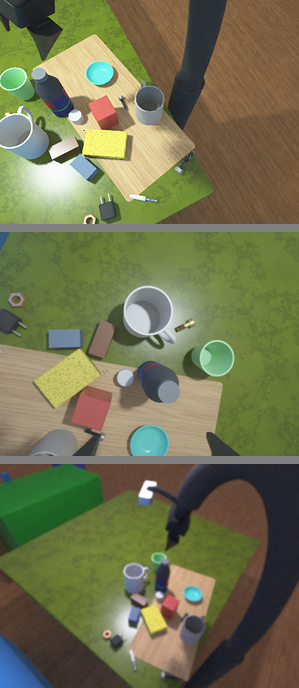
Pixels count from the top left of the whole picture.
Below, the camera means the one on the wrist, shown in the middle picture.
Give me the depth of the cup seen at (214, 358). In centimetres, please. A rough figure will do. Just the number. 45
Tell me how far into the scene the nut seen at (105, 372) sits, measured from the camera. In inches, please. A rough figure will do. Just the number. 17
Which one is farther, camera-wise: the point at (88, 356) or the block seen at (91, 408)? point at (88, 356)
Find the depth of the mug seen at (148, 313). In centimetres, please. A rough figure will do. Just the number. 45
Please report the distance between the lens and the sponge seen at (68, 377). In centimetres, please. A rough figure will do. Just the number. 40
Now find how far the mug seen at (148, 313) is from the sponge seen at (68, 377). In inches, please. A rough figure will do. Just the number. 8
